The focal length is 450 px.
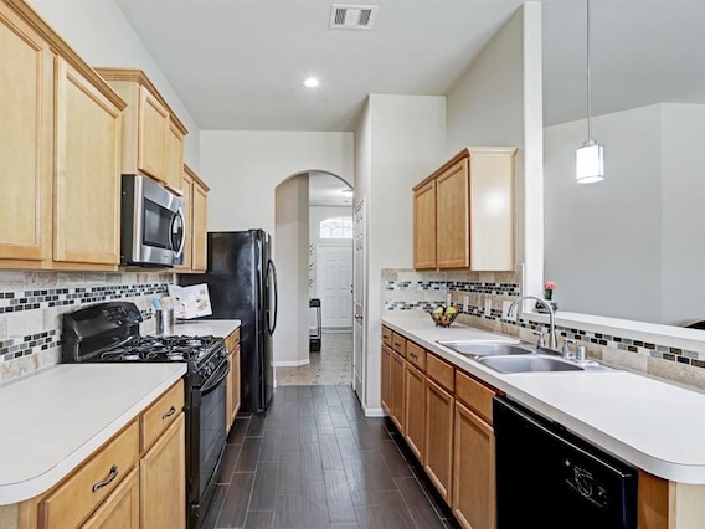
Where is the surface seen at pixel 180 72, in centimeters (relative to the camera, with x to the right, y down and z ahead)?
(-141, -157, 368)

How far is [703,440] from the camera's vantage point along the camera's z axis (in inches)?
43.9

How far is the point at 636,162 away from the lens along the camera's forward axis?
14.4ft

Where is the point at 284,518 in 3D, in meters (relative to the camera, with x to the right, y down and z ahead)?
(-0.36, 1.36, 2.41)

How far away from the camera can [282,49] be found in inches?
130

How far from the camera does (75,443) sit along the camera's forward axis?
3.62 ft

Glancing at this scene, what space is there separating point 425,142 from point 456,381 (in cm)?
265

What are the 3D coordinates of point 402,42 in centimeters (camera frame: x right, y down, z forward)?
(36, -159, 324)

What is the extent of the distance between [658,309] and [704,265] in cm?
61

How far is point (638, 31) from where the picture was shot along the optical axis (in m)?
3.13

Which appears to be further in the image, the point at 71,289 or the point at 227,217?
the point at 227,217

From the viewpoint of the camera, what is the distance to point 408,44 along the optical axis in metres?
3.26

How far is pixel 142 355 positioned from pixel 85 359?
251mm

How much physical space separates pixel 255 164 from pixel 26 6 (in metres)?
3.83

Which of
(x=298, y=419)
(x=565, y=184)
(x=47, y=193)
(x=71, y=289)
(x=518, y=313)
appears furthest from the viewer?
(x=565, y=184)

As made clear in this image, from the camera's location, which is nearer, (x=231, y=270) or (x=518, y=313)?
(x=518, y=313)

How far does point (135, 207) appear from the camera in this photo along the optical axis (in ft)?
6.61

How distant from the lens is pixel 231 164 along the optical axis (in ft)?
16.6

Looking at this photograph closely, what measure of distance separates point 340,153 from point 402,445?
321 cm

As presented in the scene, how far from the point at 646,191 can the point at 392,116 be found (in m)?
2.54

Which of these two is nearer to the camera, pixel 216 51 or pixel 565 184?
pixel 216 51

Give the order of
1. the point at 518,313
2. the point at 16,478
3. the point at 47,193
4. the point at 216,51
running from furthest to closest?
the point at 216,51, the point at 518,313, the point at 47,193, the point at 16,478

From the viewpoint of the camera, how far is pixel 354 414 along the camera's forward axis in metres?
4.18
